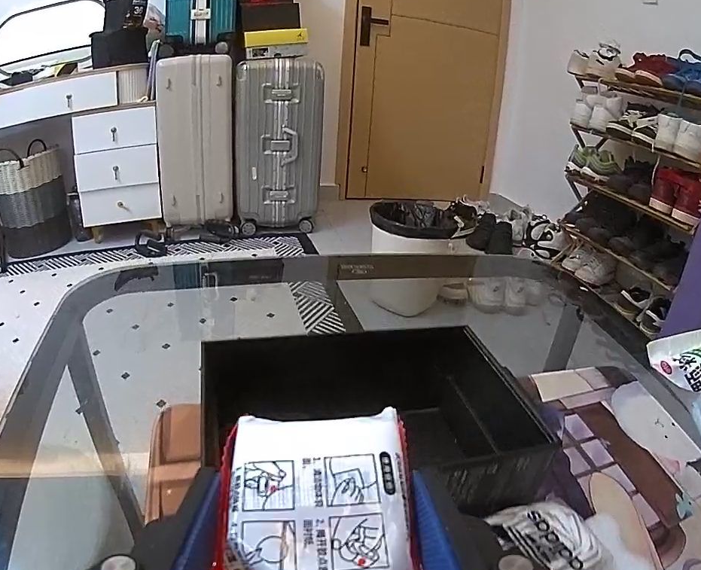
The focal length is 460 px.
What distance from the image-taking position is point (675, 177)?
1244 millimetres

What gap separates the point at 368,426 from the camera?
119 mm

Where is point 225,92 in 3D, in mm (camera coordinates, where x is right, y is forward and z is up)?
(-465, 1647, 760)

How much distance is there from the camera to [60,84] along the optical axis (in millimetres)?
1414

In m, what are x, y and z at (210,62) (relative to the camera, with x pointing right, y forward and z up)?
(-0.510, 1.573, 0.869)

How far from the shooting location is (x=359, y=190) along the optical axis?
99.34 inches

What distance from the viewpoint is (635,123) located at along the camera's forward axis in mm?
1357

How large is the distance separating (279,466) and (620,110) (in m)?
1.833

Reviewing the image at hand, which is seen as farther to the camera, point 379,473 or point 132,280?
point 132,280

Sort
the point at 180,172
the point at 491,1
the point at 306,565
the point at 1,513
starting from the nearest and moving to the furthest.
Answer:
the point at 306,565 → the point at 1,513 → the point at 180,172 → the point at 491,1

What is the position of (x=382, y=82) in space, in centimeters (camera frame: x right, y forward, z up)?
(17.6, 226.5, 106.8)

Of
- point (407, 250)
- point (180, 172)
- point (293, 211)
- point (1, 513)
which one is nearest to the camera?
point (1, 513)

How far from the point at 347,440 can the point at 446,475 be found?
102 mm

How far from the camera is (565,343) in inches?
18.13

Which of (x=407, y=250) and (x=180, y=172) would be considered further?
(x=180, y=172)

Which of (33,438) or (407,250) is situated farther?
(407,250)

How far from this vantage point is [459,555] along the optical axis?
7.7cm

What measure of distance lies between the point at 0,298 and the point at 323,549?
1750mm

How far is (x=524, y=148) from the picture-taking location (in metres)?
2.373

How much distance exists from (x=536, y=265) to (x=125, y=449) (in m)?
0.615

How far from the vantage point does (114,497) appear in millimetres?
238

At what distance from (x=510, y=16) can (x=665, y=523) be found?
2.729 m

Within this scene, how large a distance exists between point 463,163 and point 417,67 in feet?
2.063
